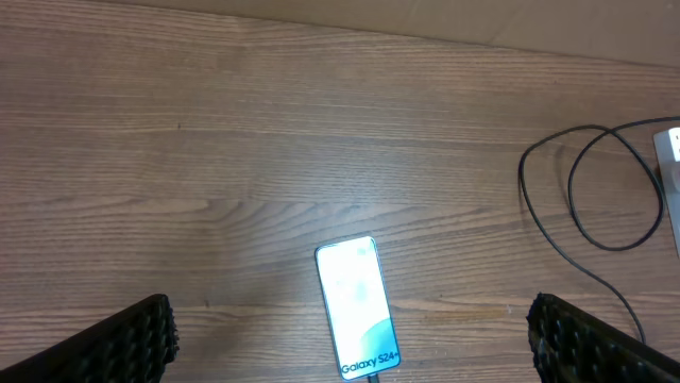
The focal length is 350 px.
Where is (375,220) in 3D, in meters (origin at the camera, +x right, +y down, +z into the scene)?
(0.045, 0.037, 0.451)

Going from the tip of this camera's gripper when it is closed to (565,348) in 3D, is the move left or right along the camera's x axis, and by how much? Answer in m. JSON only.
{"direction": "right", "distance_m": 0.053}

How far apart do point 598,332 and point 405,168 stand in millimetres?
405

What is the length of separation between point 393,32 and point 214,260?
40.1 cm

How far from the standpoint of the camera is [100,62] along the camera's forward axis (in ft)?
1.40

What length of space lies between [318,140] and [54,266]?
332 millimetres

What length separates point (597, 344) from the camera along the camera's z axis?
72 mm

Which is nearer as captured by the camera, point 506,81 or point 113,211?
point 113,211

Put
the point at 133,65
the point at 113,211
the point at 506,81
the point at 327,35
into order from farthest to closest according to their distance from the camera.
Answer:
the point at 506,81 > the point at 327,35 > the point at 133,65 > the point at 113,211

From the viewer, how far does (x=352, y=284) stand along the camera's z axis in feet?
1.38

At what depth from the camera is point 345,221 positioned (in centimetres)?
44.3

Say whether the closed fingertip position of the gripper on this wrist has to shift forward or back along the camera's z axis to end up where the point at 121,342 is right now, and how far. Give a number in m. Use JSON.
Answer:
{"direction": "back", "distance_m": 0.027}

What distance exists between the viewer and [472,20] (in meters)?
0.48

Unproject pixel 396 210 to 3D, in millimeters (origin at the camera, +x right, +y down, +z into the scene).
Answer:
(74, 24, 459)

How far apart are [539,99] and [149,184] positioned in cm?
57.0

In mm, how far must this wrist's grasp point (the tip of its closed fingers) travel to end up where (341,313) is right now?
336

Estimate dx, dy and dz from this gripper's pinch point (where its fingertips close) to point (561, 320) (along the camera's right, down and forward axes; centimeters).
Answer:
(5.4, -0.3, -1.3)

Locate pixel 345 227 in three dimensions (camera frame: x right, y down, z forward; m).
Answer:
(0.006, 0.044, 0.442)

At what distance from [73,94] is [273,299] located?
0.35 meters

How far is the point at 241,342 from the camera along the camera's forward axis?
395 mm

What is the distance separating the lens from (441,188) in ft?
1.56

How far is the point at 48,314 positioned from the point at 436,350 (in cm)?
44.4

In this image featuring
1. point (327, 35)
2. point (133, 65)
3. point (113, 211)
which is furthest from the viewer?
point (327, 35)

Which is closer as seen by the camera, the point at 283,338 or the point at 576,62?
the point at 283,338

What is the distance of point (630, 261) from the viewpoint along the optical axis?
0.51m

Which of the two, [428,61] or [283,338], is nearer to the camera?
[283,338]

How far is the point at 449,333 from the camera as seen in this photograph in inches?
17.36
